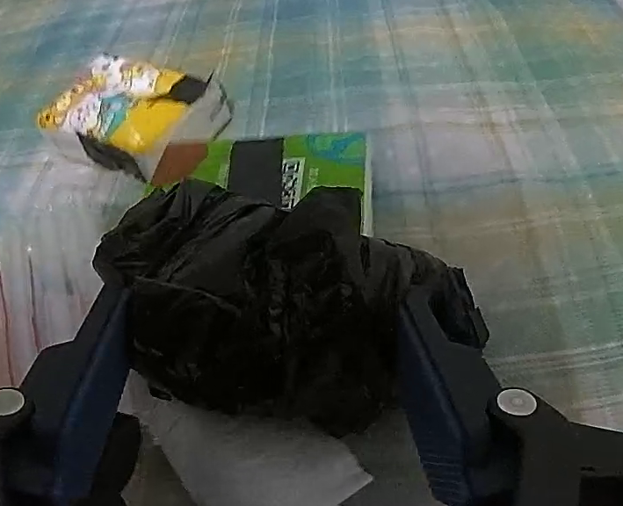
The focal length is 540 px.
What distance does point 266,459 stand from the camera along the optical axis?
12.0 cm

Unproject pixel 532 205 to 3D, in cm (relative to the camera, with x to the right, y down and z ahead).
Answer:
(7.8, -1.4, 17.9)

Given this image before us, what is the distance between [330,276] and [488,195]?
99 millimetres

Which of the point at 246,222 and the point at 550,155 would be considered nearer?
the point at 246,222

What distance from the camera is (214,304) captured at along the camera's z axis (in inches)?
4.30

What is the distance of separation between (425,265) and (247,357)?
0.164ft

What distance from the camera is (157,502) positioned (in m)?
0.132

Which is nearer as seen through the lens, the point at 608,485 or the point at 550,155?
the point at 608,485

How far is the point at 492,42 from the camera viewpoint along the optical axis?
243mm

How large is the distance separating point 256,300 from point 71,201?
0.134 m

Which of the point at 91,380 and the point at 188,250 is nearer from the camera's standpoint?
the point at 91,380

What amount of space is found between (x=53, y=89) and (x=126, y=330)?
217mm

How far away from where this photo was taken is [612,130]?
0.196 metres

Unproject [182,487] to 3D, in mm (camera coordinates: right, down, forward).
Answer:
(-33, 65, 135)

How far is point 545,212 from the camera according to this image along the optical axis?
0.580 feet

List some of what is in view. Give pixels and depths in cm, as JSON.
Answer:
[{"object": "folded grey cloth", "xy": [272, 488], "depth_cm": 11.5}, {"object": "green tissue pack", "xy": [307, 162], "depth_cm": 16.9}, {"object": "plaid table", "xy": [574, 119], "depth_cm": 20.3}]

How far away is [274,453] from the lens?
12.2 cm

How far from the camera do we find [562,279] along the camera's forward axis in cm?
15.9
